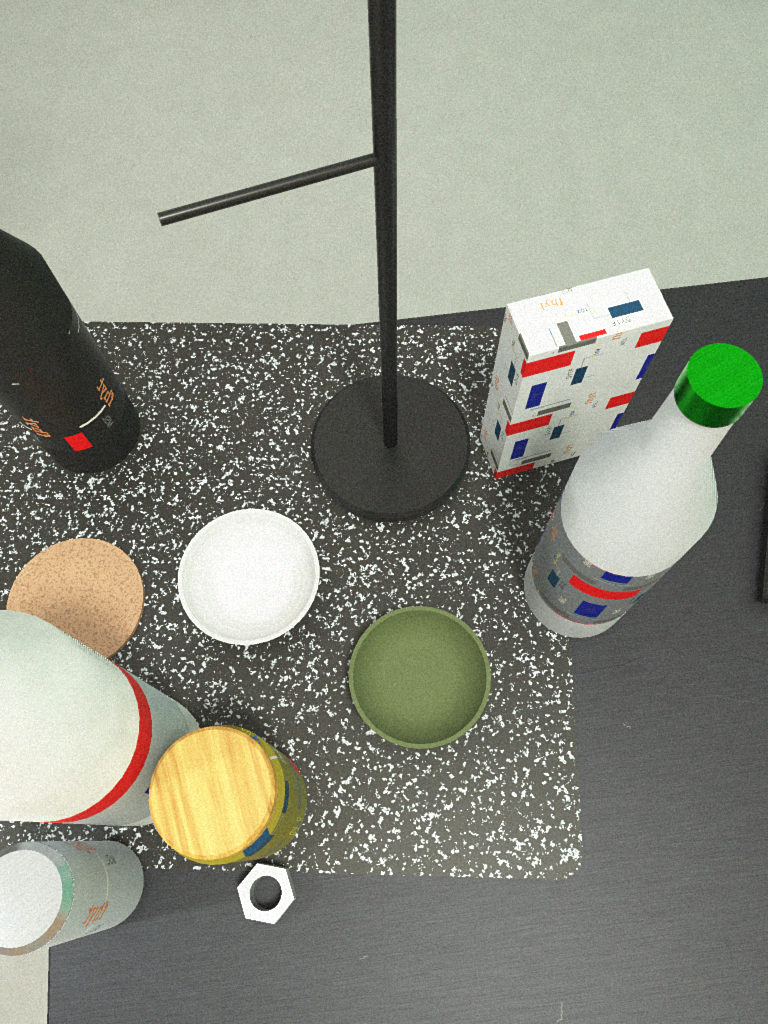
Q1. What distance is the box seen at <569, 368> from the camera at in feet? Answer in JSON.
A1. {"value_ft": 1.7}

Q2. How far away from the viewer does the can seen at <64, 891> sit in feet? Answer in JSON.
A2. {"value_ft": 1.4}

Q3. the depth at the bottle seen at <638, 499> in feet? Answer in JSON.
A3. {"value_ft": 1.3}

